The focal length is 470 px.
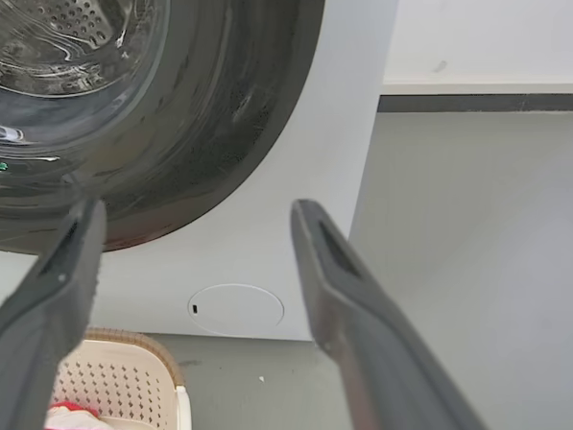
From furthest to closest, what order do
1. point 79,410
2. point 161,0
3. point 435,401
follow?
point 79,410 > point 161,0 > point 435,401

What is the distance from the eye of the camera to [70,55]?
1.260 feet

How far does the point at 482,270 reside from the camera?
79.0 centimetres

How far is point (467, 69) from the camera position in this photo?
103.1cm

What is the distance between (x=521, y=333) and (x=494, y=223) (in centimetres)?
21.6

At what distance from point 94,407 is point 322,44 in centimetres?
46.1

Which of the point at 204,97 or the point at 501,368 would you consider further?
the point at 501,368

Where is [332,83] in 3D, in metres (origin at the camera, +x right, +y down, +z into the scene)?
(0.034, -0.103, 0.378)

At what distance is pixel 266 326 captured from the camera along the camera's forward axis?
0.62 m

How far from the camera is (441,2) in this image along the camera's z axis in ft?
3.04

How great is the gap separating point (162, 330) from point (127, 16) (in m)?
0.41

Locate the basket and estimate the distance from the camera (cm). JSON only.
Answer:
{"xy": [126, 383], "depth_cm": 50.0}

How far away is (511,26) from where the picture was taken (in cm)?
97.0

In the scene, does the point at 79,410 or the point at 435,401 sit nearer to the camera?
the point at 435,401

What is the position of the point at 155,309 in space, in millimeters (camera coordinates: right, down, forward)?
(-166, 120, 584)

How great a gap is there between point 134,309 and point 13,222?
0.21m

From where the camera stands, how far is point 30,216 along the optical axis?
1.345 feet

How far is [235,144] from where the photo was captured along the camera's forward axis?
0.36m
